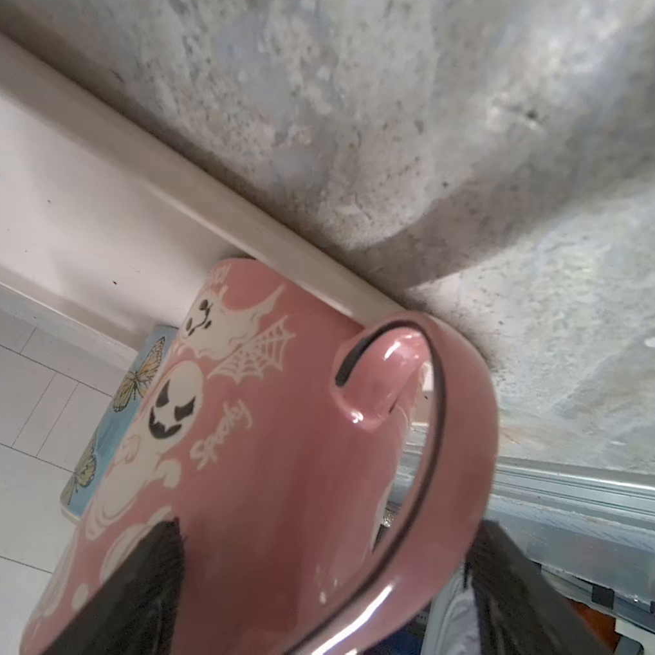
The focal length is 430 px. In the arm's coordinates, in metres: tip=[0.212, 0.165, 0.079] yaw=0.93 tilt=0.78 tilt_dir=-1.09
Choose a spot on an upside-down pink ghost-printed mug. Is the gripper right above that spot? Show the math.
Upside-down pink ghost-printed mug: at (262, 484)
Going straight down, the gripper lands at: (380, 372)
Offset right in the picture: about -0.017 m
Offset up in the picture: about -0.005 m
Picture right, in the arm's axes = (cos(yaw), sin(yaw)) = (cos(0.93), sin(0.93)) = (0.598, 0.802)
Picture up, in the arm's axes = (-sin(yaw), cos(yaw)) = (-0.802, 0.598)
Move = offset right * picture right + offset up * picture up = -0.017 * (0.598, 0.802) + (-0.005) * (-0.802, 0.598) = (-0.006, -0.017) m
Goal = tip + move = (0.212, 0.165) + (-0.006, -0.017) = (0.206, 0.148) m
Length of the move = sqrt((-0.006)^2 + (-0.017)^2) = 0.018 m
Lined up (within 0.02 m)? 0.018 < 0.02, so yes
